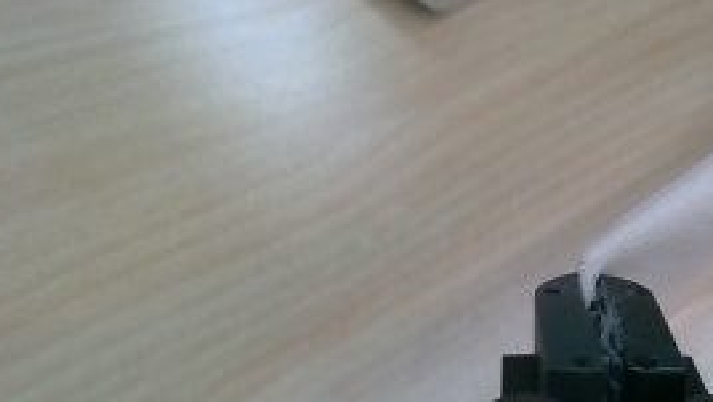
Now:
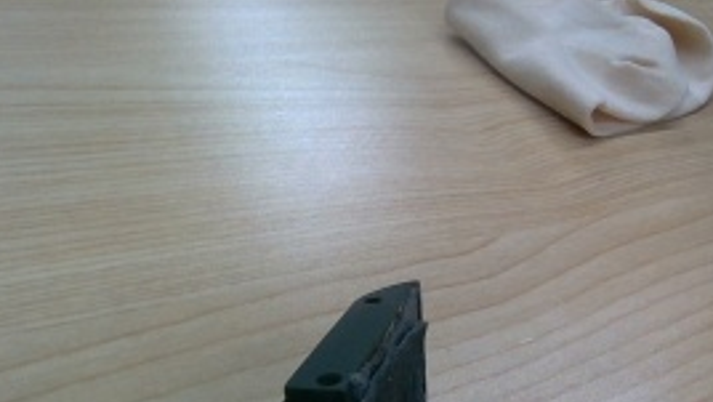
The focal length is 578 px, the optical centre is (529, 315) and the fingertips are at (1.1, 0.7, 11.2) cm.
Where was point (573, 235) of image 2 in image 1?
[416, 124]
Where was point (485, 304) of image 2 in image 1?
[326, 213]
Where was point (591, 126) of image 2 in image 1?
[434, 1]
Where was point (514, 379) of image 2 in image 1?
[353, 280]
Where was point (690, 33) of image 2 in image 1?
out of view
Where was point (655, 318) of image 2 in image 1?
[497, 193]
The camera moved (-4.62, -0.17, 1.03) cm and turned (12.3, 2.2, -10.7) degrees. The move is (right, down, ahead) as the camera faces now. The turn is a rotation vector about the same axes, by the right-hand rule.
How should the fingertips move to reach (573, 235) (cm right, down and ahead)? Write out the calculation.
Match in image 1: (416, 124)
Lens distortion: small
Corrected for the turn = (416, 124) rotated by (-12.3, -2.2, 10.7) degrees = (424, 234)
Disparity in x = 424 − 573 = -149 px
Pixels from centre = 424 − 529 = -105 px
Depth = (focal length × move right − pixels from centre × move ahead) / disparity = (578 × (-4.62) − (-105) × 1.03) / (-149) = (-2670.36 − (-108.15)) / (-149) = -2562.21 / (-149) = 17.2 cm
Right of the camera = (x − centre x) × depth / focal length = (573 − 529) × 17.2 / 578 = 1.3 cm
Down from the camera = (y − centre y) × depth / focal length = (235 − 315) × 17.2 / 578 = -2.4 cm
From the fingertips = (right, down, depth) − fingertips = (1.3, -2.4, 17.2) − (1.1, 0.7, 11.2) = (0.2, -3.1, 6.0) cm
Between the fingers? no
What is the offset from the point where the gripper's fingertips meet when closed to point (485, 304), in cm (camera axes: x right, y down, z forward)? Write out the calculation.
Match in image 1: (326, 213)
Lens distortion: small
Corrected for the turn = (326, 213) rotated by (-12.3, -2.2, 10.7) degrees = (316, 299)
Disparity in x = 316 − 485 = -169 px
Pixels from centre = 316 − 529 = -213 px
Depth = (focal length × move right − pixels from centre × move ahead) / disparity = (578 × (-4.62) − (-213) × 1.03) / (-169) = (-2670.36 − (-219.39)) / (-169) = -2450.97 / (-169) = 14.5 cm
Right of the camera = (x − centre x) × depth / focal length = (485 − 529) × 14.5 / 578 = -1.1 cm
Down from the camera = (y − centre y) × depth / focal length = (304 − 315) × 14.5 / 578 = -0.3 cm
From the fingertips = (right, down, depth) − fingertips = (-1.1, -0.3, 14.5) − (1.1, 0.7, 11.2) = (-2.2, -1.0, 3.3) cm
Between the fingers? no
